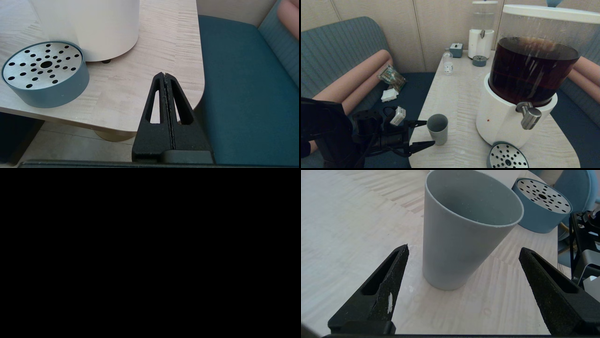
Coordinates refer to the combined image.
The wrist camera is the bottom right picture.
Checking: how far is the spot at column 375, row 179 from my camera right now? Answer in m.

It's roughly 0.288 m from the lens.

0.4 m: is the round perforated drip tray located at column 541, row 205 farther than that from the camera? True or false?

false

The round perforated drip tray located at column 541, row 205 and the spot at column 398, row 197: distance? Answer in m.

Straight line: 0.257 m.

